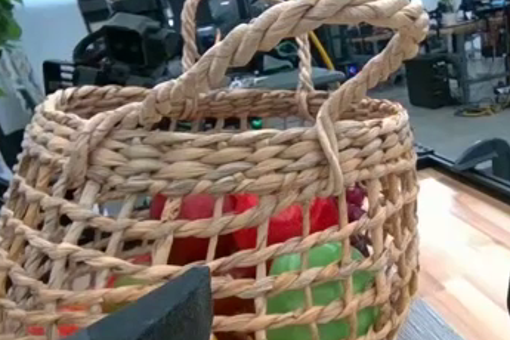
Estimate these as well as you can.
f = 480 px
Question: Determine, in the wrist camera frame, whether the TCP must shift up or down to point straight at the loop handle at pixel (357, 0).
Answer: Up

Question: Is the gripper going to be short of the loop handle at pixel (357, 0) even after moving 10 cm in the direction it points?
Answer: No

